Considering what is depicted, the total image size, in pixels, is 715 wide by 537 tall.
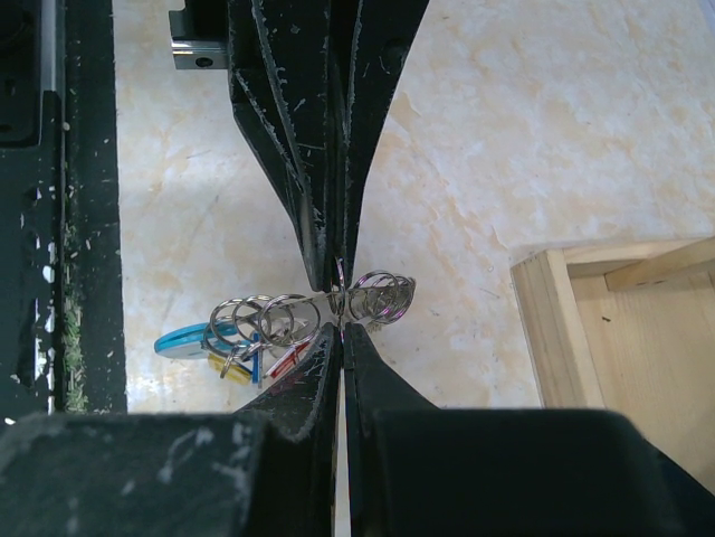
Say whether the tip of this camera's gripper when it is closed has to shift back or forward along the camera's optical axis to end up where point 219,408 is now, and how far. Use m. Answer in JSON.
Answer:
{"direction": "forward", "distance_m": 0.148}

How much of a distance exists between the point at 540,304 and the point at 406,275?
10.9 cm

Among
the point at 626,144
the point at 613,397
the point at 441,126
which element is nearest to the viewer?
the point at 613,397

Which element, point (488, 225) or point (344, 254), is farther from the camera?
point (488, 225)

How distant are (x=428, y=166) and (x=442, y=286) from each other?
112mm

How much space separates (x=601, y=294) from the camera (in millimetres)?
393

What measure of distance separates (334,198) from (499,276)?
276 mm

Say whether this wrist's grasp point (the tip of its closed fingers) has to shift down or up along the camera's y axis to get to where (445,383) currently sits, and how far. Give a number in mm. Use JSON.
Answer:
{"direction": "down", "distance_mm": 66}

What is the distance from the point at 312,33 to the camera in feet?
0.349

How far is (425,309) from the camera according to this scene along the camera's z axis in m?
0.354

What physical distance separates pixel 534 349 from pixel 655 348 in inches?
5.04

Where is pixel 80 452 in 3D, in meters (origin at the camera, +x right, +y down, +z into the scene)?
(-0.020, 0.013, 0.032)

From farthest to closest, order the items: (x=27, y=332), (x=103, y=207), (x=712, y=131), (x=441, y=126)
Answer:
(x=712, y=131) > (x=441, y=126) > (x=103, y=207) > (x=27, y=332)

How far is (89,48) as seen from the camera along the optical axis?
358mm

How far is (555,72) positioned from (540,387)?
0.338 meters

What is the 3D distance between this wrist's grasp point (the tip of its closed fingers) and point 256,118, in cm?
8.5

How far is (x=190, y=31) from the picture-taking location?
0.149m

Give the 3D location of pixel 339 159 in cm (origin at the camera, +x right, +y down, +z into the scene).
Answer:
(-0.6, -3.4, 13.2)

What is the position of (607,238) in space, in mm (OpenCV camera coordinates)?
(242, -32, 420)

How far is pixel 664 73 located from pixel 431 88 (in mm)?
312

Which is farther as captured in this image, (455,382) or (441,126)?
(441,126)

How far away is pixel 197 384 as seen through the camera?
29.8 centimetres

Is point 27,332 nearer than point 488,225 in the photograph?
Yes

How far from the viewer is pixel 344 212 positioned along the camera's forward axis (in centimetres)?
14.0

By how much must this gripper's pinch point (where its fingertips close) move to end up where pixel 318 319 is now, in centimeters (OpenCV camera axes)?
(-0.9, -0.4, 0.1)

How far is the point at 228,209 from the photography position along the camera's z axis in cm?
33.9

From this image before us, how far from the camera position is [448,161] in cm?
40.1
